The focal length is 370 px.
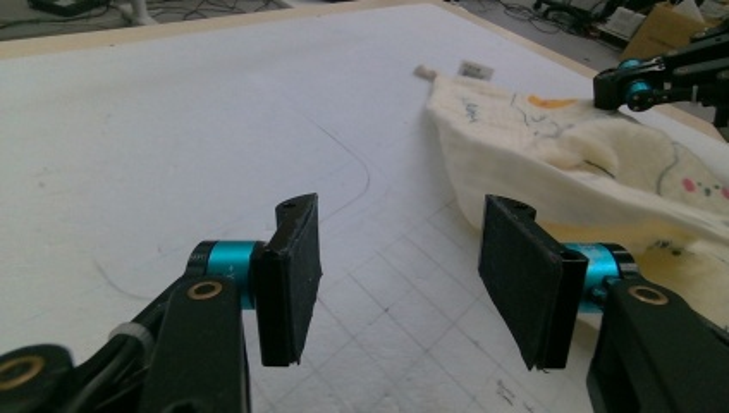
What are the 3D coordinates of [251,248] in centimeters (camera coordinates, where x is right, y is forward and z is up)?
(-2.4, 7.9, -0.9)

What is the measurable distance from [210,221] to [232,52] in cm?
18.7

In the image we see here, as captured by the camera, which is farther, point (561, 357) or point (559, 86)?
point (559, 86)

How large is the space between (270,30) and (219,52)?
70mm

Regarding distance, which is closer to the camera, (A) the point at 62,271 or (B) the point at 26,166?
(A) the point at 62,271

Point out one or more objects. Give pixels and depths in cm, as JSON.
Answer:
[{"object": "cloth", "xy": [602, 162], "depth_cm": 22.8}]

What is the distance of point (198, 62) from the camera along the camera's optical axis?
0.936 feet

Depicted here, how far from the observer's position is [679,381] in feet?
0.160

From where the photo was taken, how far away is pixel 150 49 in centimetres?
28.8

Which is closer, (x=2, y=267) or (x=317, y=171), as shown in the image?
(x=2, y=267)

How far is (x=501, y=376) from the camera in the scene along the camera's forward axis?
152 millimetres

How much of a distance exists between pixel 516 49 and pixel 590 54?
2649 millimetres

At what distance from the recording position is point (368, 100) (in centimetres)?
28.9

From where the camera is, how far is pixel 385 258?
0.184 metres

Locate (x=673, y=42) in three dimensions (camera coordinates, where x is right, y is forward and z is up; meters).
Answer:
(1.915, 2.302, 1.021)

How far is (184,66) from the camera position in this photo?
0.911 ft

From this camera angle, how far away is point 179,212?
182mm

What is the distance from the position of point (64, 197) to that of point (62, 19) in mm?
1995
